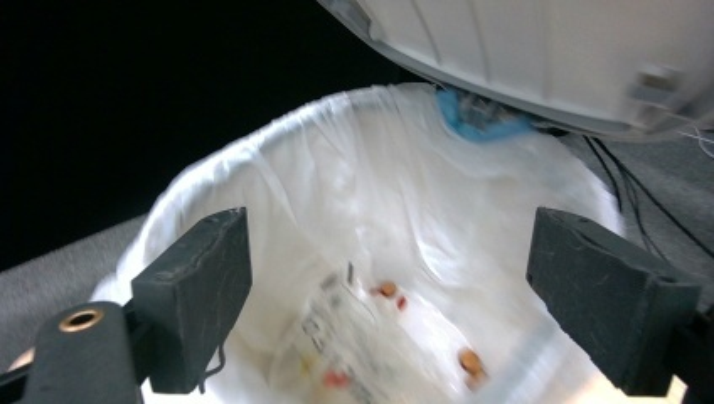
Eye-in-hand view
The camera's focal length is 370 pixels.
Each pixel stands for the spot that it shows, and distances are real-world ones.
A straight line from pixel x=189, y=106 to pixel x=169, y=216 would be 76.2 cm long.
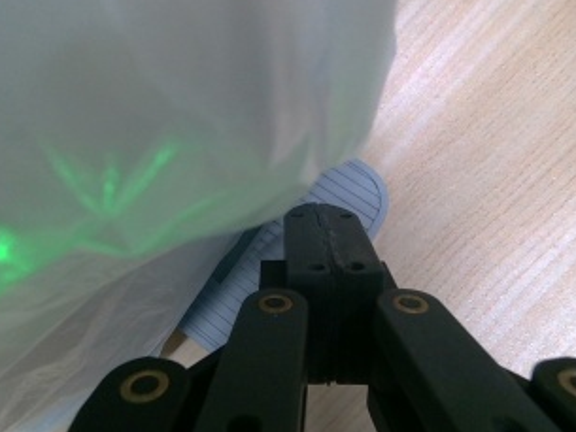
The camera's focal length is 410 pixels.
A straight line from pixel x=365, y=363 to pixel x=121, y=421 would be 4.6 cm long.
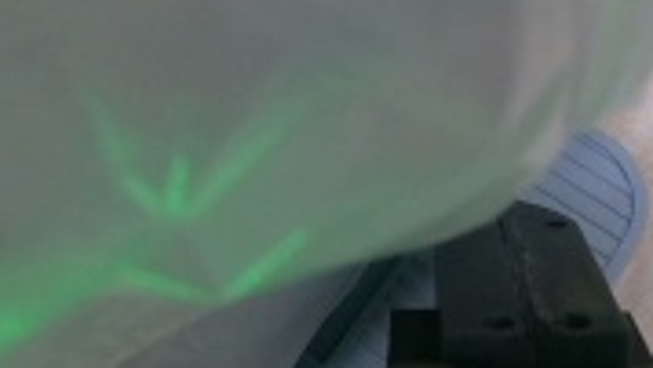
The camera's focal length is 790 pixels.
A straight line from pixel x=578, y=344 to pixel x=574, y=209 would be 5.1 cm long.
